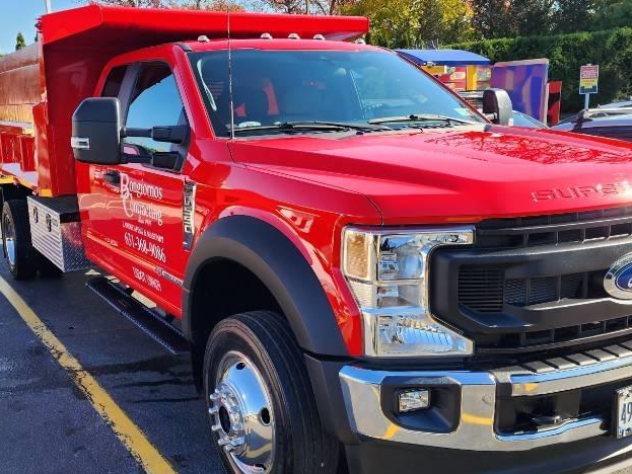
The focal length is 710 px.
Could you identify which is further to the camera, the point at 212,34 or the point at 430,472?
the point at 212,34

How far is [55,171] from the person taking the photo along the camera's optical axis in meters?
5.69

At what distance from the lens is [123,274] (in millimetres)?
4752

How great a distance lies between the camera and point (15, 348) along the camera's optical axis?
210 inches

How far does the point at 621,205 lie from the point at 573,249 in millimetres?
285

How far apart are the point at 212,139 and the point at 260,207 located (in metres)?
0.68

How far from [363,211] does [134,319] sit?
2458mm

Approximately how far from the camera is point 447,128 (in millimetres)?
3834

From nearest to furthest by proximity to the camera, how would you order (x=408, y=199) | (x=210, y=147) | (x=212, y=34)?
(x=408, y=199)
(x=210, y=147)
(x=212, y=34)

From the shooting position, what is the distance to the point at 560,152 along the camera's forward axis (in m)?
3.05

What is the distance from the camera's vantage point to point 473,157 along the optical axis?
2.89m

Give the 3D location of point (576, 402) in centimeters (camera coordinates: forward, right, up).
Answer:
(258, 90, -58)

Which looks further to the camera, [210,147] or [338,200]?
[210,147]

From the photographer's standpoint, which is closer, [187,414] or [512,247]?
[512,247]

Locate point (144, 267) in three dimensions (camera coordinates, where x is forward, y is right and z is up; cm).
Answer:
(435, -107, -19)

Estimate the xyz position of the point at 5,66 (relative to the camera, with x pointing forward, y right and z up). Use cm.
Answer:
(692, -309, 171)

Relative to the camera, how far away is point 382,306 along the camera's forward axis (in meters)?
2.44

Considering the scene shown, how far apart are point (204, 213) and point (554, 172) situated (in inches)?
63.1

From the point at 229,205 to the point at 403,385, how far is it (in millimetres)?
1258

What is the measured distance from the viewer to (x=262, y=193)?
2986mm

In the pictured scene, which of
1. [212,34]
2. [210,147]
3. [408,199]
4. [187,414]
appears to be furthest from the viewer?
[212,34]

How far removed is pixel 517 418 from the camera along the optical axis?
2528mm

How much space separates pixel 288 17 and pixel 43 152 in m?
2.26
